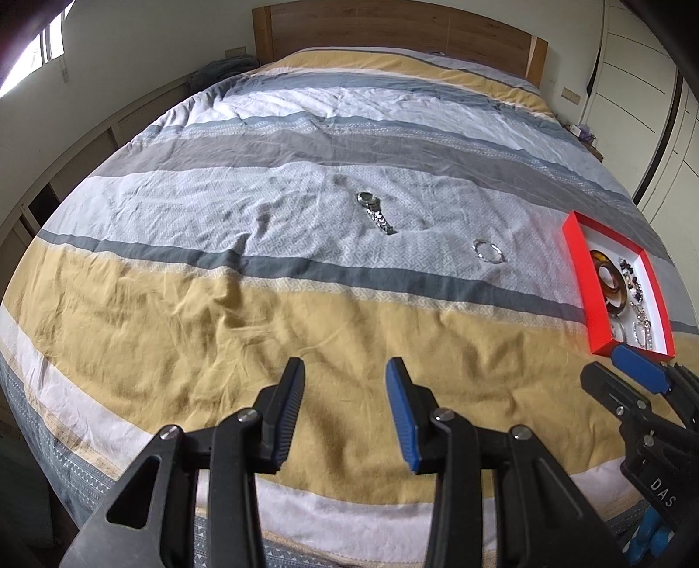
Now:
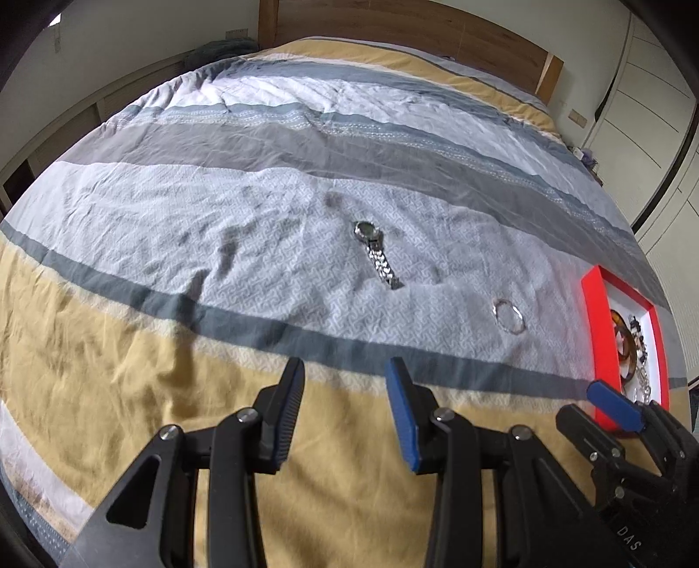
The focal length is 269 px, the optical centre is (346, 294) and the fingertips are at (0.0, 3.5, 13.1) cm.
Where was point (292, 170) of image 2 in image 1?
[306, 162]
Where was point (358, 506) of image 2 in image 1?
[370, 385]
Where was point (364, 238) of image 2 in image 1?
[365, 203]
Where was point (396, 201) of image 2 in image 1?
[389, 176]
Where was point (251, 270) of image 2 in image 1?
[282, 230]
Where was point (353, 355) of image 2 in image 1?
[360, 277]
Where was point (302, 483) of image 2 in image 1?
[325, 365]
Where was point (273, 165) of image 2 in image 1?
[291, 160]
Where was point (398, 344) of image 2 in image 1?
[394, 267]
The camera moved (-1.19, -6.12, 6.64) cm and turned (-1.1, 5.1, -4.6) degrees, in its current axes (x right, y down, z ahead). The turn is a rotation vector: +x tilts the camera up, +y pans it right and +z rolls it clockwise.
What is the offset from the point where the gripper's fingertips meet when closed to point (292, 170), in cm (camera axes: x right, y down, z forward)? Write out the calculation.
In image 1: (306, 162)
Lens distortion: too large to triangulate
Estimated depth ≈ 27.0 cm
Right of the camera ≈ -5.9 cm
Down from the camera ≈ -13.7 cm
From the fingertips = (right, down, depth) - fingertips = (-5.9, -13.7, 27.0) - (0.0, 3.5, 13.1) = (-5.9, -17.2, 13.9) cm
Would closing now pinch that exact spot? no
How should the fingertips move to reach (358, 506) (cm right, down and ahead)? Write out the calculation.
In image 1: (370, 385)
Lens distortion: too large to triangulate
Estimated depth ≈ 12.1 cm
Right of the camera ≈ 0.7 cm
Down from the camera ≈ 12.4 cm
From the fingertips = (right, down, depth) - fingertips = (0.7, 12.4, 12.1) - (0.0, 3.5, 13.1) = (0.7, 8.9, -1.0) cm
Would closing now pinch that exact spot? no
